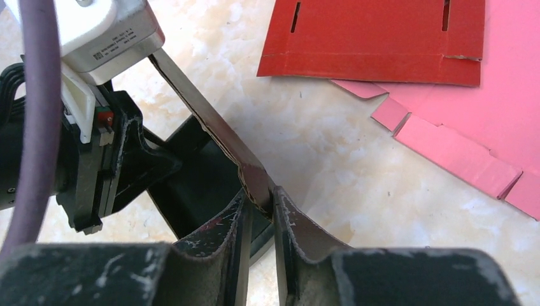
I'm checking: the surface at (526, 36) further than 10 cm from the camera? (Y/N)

Y

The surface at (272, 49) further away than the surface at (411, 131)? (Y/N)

Y

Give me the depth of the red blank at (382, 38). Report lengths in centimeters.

22.4

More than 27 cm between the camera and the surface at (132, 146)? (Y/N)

N

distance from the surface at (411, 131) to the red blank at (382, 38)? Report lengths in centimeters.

8.2

